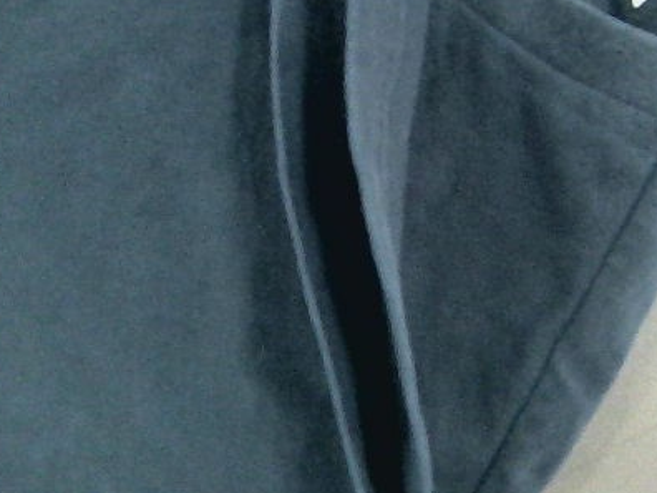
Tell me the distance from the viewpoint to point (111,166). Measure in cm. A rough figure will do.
16 centimetres
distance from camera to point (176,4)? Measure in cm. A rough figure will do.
16 centimetres
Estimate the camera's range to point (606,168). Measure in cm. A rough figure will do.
16 centimetres
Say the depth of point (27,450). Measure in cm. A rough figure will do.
16 centimetres
